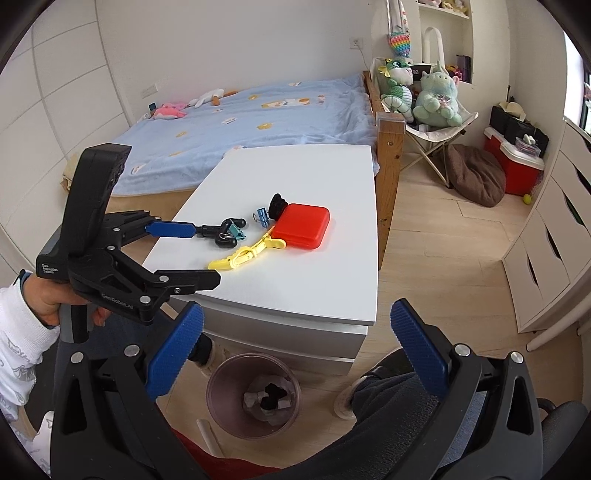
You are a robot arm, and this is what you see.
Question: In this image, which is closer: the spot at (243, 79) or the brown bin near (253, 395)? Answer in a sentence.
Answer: Of the spot at (243, 79) and the brown bin near (253, 395), the camera is closer to the brown bin near (253, 395).

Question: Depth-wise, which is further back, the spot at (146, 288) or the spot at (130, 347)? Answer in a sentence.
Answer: Between the spot at (130, 347) and the spot at (146, 288), the one that lies farther from the camera is the spot at (146, 288).

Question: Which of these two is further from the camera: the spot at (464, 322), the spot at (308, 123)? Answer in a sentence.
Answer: From the camera's viewpoint, the farther of the spot at (464, 322) and the spot at (308, 123) is the spot at (308, 123).

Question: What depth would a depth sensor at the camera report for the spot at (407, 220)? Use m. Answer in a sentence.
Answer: From the viewpoint of this photo, the spot at (407, 220) is 0.939 m away.

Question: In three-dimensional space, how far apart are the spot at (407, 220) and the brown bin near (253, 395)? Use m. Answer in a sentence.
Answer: The brown bin near (253, 395) lies at a distance from the spot at (407, 220) of about 0.914 m.

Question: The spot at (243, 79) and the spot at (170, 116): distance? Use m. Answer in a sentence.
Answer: As the crow flies, the spot at (243, 79) to the spot at (170, 116) is 0.647 m.

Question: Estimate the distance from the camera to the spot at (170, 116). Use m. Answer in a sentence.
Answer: The spot at (170, 116) appears at a camera distance of 1.416 m.

